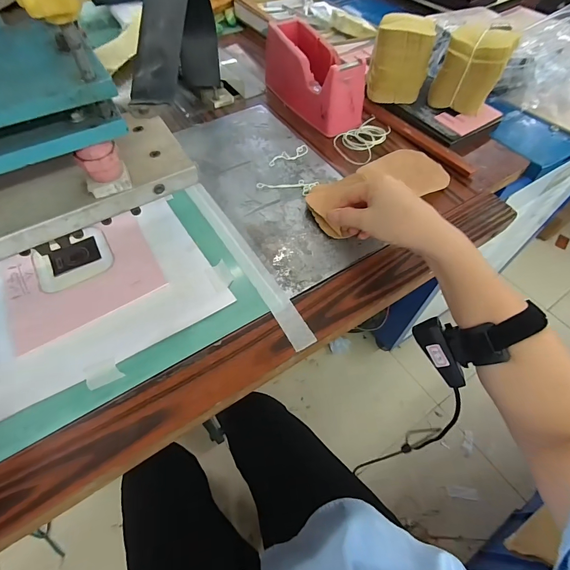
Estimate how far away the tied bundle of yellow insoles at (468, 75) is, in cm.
48.6
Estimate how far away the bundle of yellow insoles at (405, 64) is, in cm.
52.2
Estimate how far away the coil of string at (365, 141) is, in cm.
51.4
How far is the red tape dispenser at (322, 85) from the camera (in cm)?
53.0
